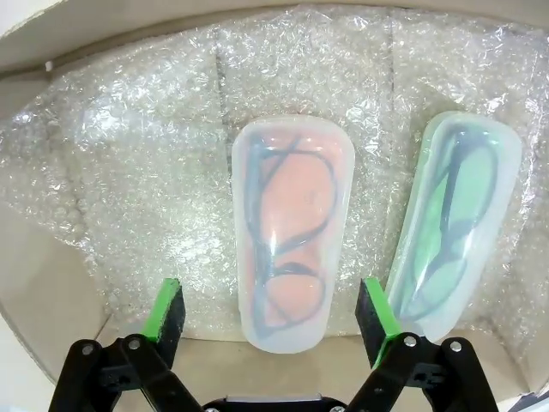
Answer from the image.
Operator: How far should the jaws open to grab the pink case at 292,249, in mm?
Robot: 67
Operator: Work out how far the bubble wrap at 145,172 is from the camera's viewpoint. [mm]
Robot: 182
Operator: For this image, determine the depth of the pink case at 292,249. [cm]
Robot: 18.4
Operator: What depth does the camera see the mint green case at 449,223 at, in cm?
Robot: 16.2
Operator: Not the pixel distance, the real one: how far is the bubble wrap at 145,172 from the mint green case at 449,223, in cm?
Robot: 18.7
